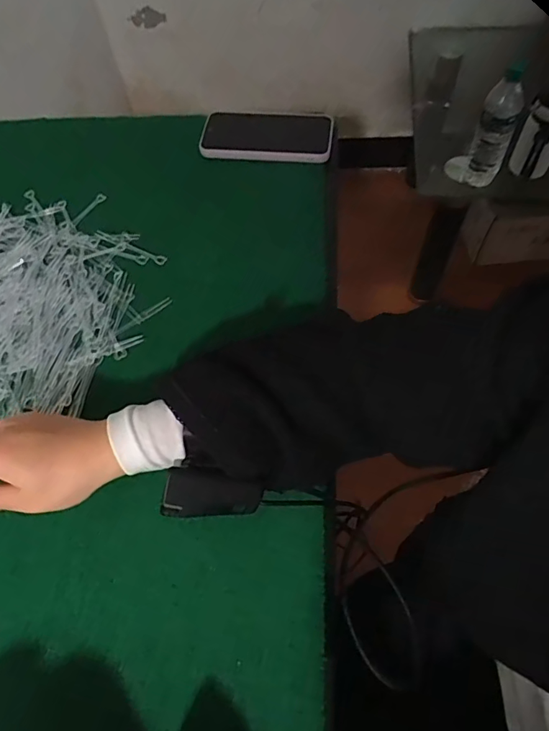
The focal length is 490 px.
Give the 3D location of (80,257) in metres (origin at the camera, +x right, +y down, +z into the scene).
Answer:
(-0.208, -0.115, 0.519)

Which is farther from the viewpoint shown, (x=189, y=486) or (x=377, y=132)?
(x=377, y=132)

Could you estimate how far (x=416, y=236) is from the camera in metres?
1.431

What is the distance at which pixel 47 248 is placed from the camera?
522 millimetres

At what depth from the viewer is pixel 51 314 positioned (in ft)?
1.568

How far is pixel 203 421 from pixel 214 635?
152 millimetres

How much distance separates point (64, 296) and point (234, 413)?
0.257 metres

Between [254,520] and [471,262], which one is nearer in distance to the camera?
[254,520]

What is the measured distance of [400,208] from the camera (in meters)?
1.366

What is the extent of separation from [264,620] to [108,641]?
0.365 ft

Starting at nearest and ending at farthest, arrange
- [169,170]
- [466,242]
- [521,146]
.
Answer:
1. [169,170]
2. [521,146]
3. [466,242]

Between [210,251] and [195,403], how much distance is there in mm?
358

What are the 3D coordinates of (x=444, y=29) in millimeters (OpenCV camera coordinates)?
(424, -840, 1212)

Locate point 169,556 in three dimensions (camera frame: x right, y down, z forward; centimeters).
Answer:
(-8.0, 14.6, 37.2)

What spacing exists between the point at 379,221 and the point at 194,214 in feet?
2.815

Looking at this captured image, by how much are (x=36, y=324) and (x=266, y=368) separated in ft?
0.823

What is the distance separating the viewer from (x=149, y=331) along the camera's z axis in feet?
1.541

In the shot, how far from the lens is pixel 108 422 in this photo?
1.175 feet

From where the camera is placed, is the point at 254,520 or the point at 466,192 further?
the point at 466,192

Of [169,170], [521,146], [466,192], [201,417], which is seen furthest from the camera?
[466,192]

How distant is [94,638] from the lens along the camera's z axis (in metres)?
0.345

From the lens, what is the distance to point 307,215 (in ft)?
1.997

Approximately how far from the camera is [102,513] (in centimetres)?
38.8
